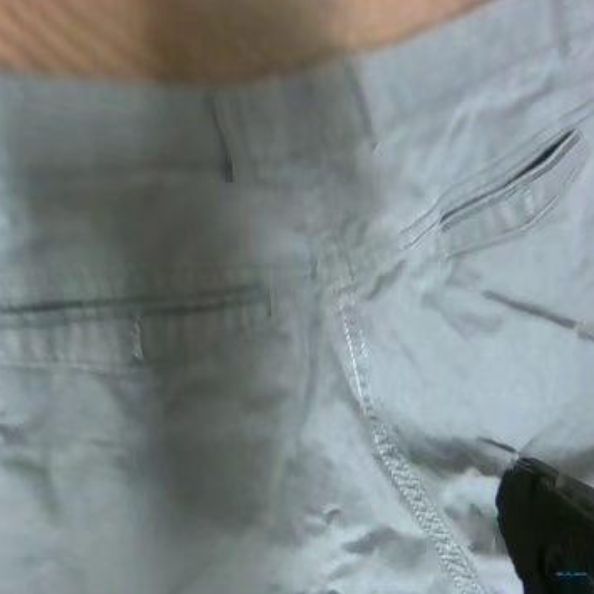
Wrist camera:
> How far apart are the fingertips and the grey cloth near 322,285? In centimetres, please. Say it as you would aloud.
Twenty centimetres
